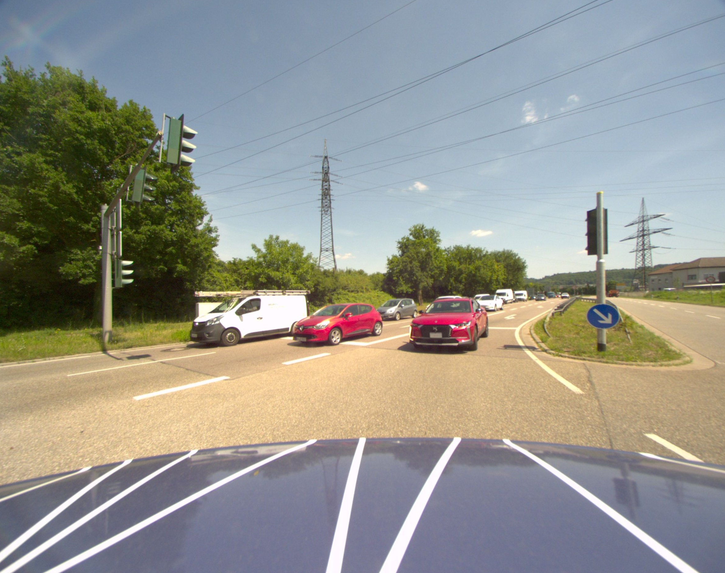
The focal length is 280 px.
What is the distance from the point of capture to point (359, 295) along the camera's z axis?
41.4m

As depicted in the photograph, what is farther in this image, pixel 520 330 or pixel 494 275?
pixel 494 275

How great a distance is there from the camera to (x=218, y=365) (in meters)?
7.71

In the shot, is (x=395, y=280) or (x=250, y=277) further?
(x=395, y=280)

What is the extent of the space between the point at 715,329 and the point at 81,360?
24614 millimetres

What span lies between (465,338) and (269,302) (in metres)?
7.99

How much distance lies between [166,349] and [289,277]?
1535 centimetres

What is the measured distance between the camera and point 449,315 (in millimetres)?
8750

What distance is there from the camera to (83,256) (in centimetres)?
1463

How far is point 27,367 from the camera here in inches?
335

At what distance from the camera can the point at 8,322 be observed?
50.3 ft

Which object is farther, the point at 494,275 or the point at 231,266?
the point at 494,275

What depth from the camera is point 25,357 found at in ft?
29.2

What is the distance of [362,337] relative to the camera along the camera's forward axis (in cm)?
1238

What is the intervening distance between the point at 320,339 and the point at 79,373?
253 inches

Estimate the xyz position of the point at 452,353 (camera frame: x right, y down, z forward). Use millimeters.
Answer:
(2547, 1914, 7885)

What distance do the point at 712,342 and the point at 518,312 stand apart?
16.0m

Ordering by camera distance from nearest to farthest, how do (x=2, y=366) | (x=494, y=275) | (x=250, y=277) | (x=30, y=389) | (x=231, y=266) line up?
(x=30, y=389) < (x=2, y=366) < (x=250, y=277) < (x=231, y=266) < (x=494, y=275)

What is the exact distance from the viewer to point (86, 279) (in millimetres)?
16354

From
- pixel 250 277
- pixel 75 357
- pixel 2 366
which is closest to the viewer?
pixel 2 366

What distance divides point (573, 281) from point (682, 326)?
48.1 metres

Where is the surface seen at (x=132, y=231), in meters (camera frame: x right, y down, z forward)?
(-12.66, -3.00, 15.58)

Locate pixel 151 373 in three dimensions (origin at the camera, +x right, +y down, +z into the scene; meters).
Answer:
(-5.39, 2.23, 7.08)
